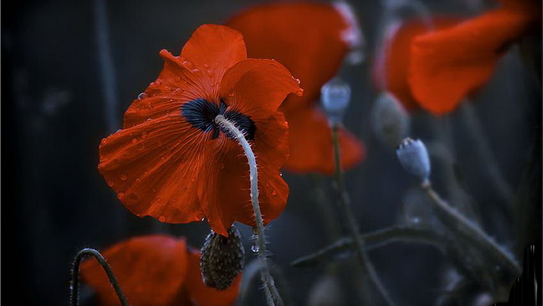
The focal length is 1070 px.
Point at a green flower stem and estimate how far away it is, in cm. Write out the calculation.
Position in the image: (469, 230)
Edge pixels: (421, 186), (519, 273)
Apparent span = sqrt((519 - 421)^2 + (273 - 186)^2) = 131 px
Actual span ≈ 4.9 cm
Depth = focal length * actual span / apparent span = 1070 * 4.9 / 131 = 40.0 cm
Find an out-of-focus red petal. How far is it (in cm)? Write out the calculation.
Position in the image: (462, 57)
Edge pixels: (413, 94), (539, 9)
Apparent span = sqrt((539 - 413)^2 + (94 - 9)^2) = 152 px
Actual span ≈ 5.9 cm
Depth = focal length * actual span / apparent span = 1070 * 5.9 / 152 = 41.5 cm
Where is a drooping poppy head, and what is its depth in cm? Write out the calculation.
Position in the image: (191, 140)
Edge pixels: (149, 215), (254, 60)
Apparent span = sqrt((254 - 149)^2 + (215 - 60)^2) = 187 px
Actual span ≈ 6.1 cm
Depth = focal length * actual span / apparent span = 1070 * 6.1 / 187 = 34.9 cm
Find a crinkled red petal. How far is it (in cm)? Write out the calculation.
Position in the image: (319, 143)
Edge pixels: (289, 129), (358, 162)
Apparent span = sqrt((358 - 289)^2 + (162 - 129)^2) = 76 px
Actual span ≈ 3.1 cm
Depth = focal length * actual span / apparent span = 1070 * 3.1 / 76 = 43.6 cm
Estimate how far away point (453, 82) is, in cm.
41.9
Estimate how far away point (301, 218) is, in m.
0.532
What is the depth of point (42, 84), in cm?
45.2
